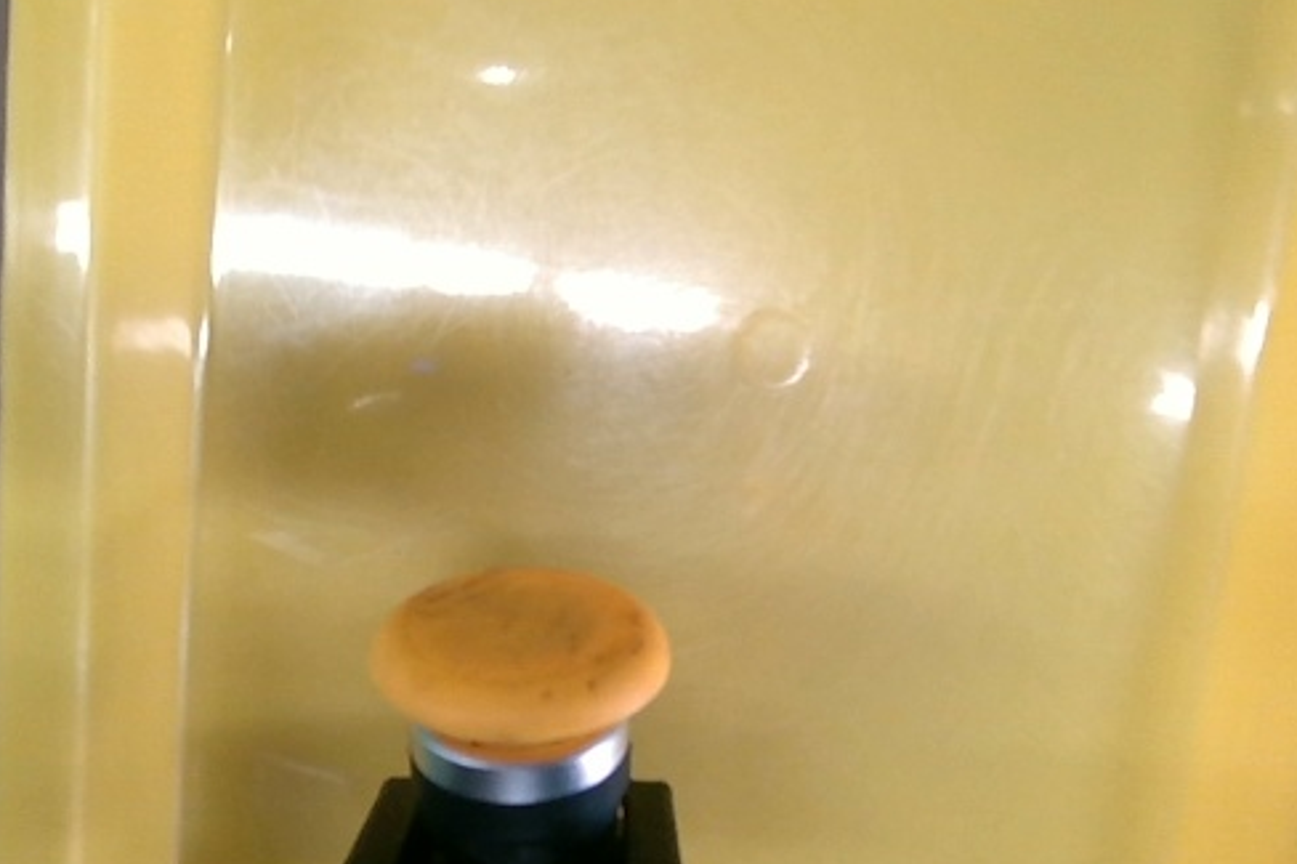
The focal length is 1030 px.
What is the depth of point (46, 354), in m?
0.16
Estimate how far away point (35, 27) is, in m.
0.15
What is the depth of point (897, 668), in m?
0.22
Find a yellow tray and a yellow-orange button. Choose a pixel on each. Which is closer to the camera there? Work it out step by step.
Yellow tray: at (878, 248), depth ≈ 20.3 cm
Yellow-orange button: at (519, 665), depth ≈ 13.5 cm
Compare the depths: 13.5 < 20.3
Closer: yellow-orange button
